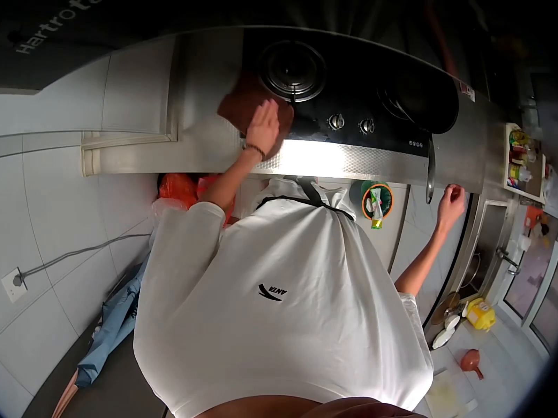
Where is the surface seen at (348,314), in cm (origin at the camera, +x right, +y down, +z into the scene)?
(9.3, 13.5, 24.3)

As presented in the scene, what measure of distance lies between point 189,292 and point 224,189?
29.9 centimetres

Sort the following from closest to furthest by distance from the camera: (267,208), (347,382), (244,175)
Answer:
(347,382)
(267,208)
(244,175)

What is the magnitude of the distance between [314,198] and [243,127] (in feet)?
0.96

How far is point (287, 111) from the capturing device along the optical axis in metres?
0.60

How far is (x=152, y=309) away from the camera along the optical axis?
0.19 m

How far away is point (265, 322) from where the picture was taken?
8.25 inches

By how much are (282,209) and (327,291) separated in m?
0.23

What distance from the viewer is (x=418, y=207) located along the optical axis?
1.33 metres

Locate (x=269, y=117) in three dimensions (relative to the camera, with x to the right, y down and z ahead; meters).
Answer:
(-0.023, -0.266, 0.589)

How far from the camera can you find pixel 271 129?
59.2 centimetres

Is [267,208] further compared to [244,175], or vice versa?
[244,175]

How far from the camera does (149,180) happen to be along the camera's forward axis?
1.16 meters

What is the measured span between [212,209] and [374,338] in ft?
1.20

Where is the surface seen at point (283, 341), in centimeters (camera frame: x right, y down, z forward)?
(0.7, 13.5, 19.0)

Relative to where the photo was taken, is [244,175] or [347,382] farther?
[244,175]

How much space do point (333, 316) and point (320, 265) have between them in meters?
0.10

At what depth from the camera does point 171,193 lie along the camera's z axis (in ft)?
3.66

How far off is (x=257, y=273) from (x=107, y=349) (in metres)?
0.65

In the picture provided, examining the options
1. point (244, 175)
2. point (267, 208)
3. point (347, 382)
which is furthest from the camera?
point (244, 175)

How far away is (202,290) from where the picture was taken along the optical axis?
0.784 feet

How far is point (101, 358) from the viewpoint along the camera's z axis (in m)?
0.38
